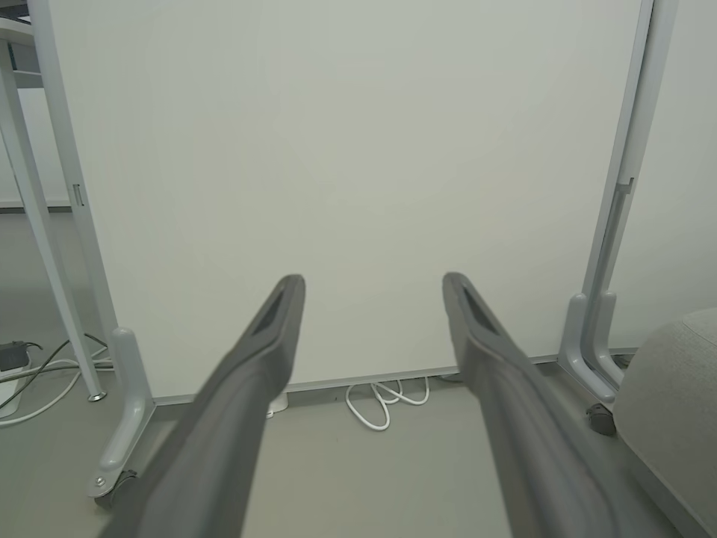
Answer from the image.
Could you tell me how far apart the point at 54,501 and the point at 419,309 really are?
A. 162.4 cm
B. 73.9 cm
B
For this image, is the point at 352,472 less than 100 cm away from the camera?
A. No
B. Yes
B
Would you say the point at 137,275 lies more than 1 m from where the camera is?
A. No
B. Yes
A
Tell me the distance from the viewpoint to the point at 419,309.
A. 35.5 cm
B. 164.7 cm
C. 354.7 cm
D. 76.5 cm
D
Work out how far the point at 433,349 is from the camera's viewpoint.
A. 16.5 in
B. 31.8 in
B
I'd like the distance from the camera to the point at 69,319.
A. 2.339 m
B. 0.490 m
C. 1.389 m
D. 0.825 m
D
